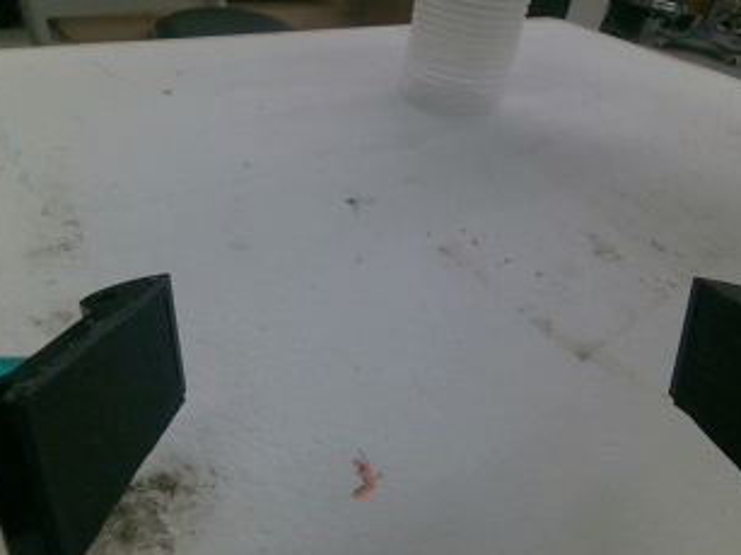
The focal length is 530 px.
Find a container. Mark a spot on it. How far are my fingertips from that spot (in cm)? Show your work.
Where the fingertips would meet: pixel (423, 324), depth ≈ 11.4 cm
Container: pixel (464, 56), depth ≈ 32.0 cm
Forward = object depth − fingertip depth = 32.0 − 11.4 = 20.6 cm
Right of the fingertips ≈ 4.3 cm
Down from the fingertips ≈ -15.0 cm
Distance = √(forward² + right² + down²) = √(20.6² + 4.3² + (-15.0)²) = 25.8 cm
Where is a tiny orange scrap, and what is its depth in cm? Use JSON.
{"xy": [363, 476], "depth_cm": 13.8}
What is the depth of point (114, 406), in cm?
7.3
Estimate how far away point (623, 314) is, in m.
0.206
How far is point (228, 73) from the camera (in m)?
0.353
